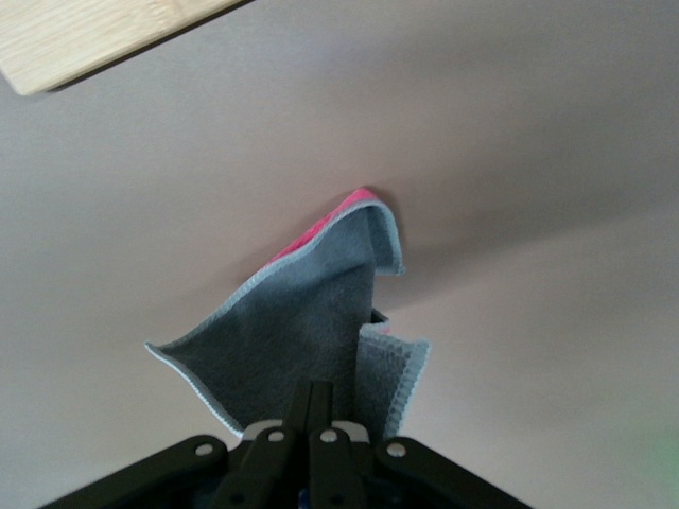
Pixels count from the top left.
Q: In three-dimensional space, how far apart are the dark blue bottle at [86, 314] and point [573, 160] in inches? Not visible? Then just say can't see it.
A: can't see it
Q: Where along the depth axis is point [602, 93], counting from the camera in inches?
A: 9.4 inches.
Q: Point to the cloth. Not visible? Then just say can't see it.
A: [308, 330]
